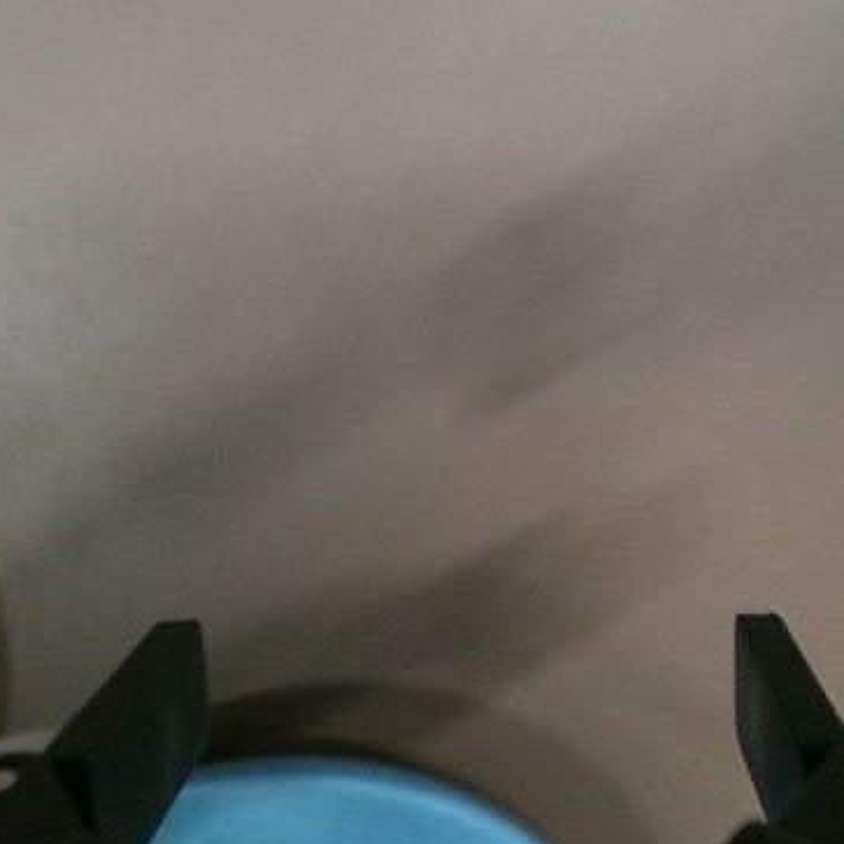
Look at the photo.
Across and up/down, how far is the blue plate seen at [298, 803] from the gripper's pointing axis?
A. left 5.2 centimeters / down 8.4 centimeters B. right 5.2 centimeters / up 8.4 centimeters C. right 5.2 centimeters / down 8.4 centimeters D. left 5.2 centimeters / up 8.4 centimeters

A. left 5.2 centimeters / down 8.4 centimeters

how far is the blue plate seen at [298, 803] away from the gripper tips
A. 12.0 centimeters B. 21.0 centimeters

A. 12.0 centimeters

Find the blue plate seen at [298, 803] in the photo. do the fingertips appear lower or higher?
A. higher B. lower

A. higher

